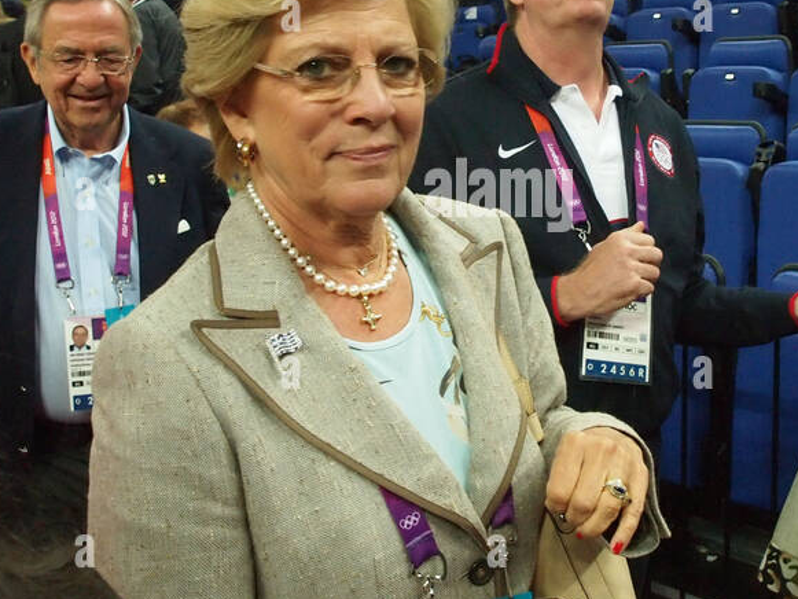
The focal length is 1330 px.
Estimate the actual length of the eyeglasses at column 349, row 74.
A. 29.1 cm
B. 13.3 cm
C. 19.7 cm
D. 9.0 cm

B

